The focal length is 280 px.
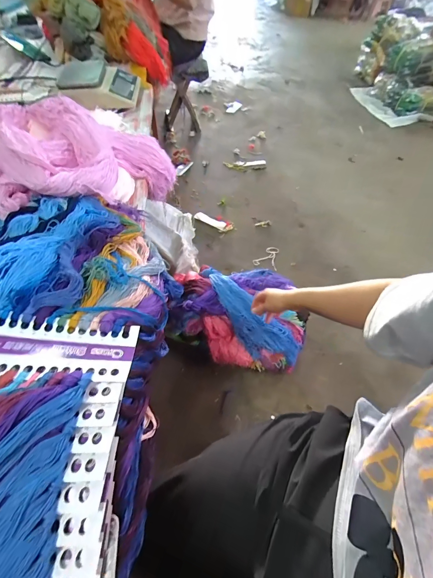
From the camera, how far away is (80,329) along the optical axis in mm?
363

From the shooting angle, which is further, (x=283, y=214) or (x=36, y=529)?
(x=283, y=214)

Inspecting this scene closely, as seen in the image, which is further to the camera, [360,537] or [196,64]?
[196,64]

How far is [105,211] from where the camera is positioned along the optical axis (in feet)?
1.648

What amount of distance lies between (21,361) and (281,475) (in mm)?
353

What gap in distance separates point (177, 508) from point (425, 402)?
376 millimetres

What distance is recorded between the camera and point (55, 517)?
0.254 meters

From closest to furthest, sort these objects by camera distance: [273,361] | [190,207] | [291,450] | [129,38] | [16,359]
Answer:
[16,359] < [291,450] < [273,361] < [129,38] < [190,207]

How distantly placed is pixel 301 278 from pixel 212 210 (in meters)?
0.655

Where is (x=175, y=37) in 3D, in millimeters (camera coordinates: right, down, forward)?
(-249, -1513, 1716)

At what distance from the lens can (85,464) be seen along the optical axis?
0.276m

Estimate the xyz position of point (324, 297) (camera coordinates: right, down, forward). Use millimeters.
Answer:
(200, 15, 527)

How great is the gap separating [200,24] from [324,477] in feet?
7.221

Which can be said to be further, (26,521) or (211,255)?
(211,255)

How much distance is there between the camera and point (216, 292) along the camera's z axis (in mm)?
905

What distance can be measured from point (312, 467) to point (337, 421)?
0.233 feet

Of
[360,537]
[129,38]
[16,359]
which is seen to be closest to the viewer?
[360,537]

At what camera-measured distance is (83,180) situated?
19.63 inches

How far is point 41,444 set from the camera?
0.884 ft

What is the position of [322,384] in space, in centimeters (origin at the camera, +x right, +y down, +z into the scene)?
(39.6, 35.7, 106.5)

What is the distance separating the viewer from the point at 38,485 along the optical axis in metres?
0.256

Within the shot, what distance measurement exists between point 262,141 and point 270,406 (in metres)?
2.018

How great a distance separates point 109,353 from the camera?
13.63 inches
